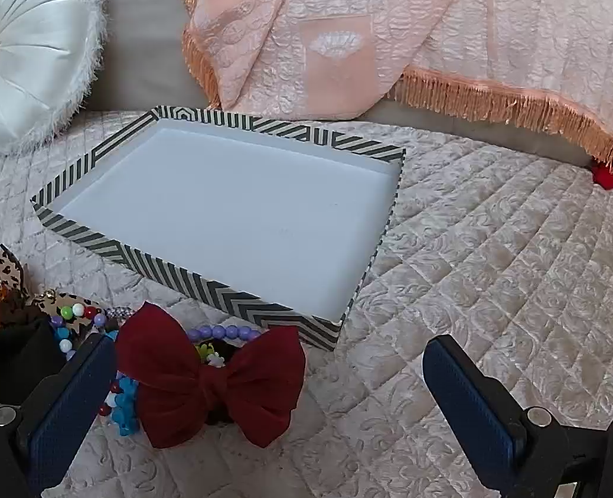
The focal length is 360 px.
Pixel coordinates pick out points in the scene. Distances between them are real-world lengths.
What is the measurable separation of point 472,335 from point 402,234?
0.381 feet

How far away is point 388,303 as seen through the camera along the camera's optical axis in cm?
27.0

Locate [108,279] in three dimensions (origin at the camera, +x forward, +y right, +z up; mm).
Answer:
(275, -166, -27)

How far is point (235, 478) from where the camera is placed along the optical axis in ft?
0.57

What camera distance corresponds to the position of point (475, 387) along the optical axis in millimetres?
82

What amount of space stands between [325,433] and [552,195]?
38.9 centimetres

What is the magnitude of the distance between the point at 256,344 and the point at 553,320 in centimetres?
24.8

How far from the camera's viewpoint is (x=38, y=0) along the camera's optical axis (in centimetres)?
34.4

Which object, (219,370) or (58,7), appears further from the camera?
(58,7)

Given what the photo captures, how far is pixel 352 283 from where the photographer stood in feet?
0.92

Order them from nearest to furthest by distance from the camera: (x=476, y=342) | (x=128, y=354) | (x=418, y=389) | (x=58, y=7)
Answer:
(x=128, y=354), (x=418, y=389), (x=476, y=342), (x=58, y=7)

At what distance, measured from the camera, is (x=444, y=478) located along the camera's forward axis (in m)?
0.17

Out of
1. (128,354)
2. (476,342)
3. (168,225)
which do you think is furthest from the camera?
(168,225)

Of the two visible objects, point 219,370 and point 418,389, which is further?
point 418,389

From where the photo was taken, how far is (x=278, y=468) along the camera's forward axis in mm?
180

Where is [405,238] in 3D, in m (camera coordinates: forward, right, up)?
(0.322, 0.090, 0.009)

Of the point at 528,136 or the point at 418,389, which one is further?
the point at 528,136

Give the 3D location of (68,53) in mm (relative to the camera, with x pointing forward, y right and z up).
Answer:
(392, -340, 287)

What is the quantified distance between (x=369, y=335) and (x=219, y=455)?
12.9cm

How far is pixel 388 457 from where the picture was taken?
0.19 m

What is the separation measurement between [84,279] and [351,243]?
23.3 cm

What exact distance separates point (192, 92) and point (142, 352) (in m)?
0.48

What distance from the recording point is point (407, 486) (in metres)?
0.17
